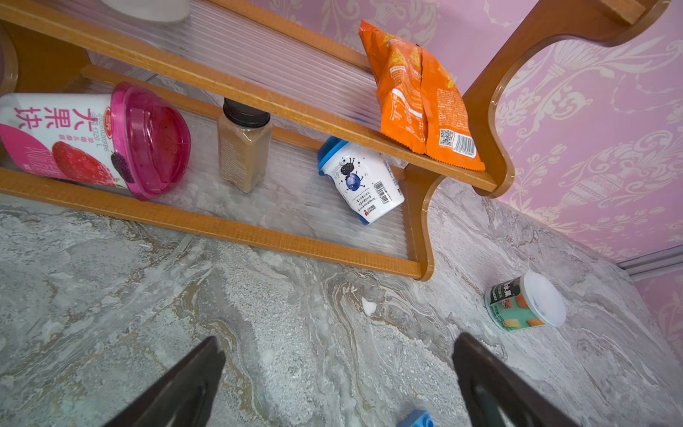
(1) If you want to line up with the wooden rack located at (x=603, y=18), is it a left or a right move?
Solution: right
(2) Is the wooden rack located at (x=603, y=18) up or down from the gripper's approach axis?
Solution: up
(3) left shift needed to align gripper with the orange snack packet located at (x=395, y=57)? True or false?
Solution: false
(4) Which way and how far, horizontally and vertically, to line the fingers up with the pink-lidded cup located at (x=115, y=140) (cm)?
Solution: 18.4 cm left; 4.7 cm up
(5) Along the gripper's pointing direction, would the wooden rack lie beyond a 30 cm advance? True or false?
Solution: false
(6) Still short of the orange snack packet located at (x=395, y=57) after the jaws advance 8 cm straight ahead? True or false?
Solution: true
